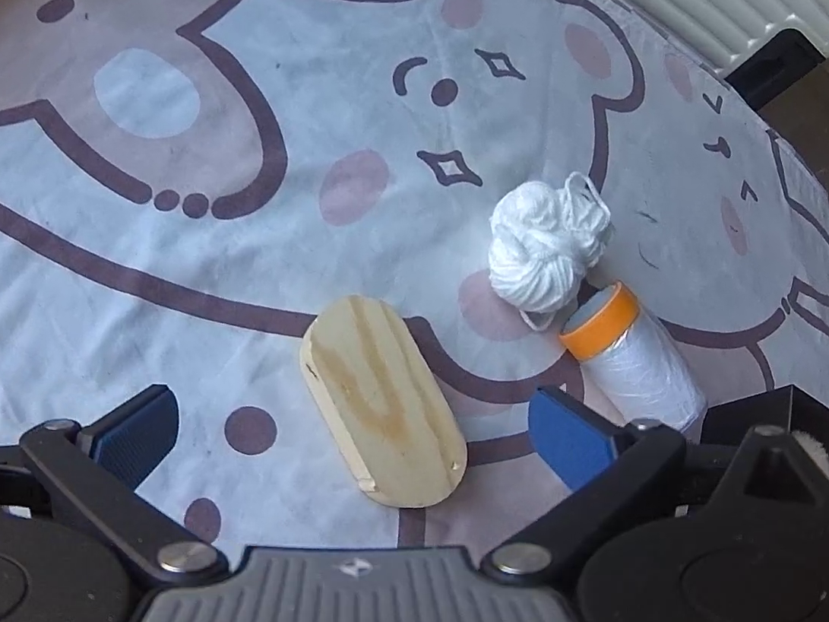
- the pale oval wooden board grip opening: 4.7 cm.
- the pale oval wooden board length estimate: 9.1 cm.
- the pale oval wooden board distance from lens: 21.9 cm.
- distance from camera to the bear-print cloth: 28.8 cm.
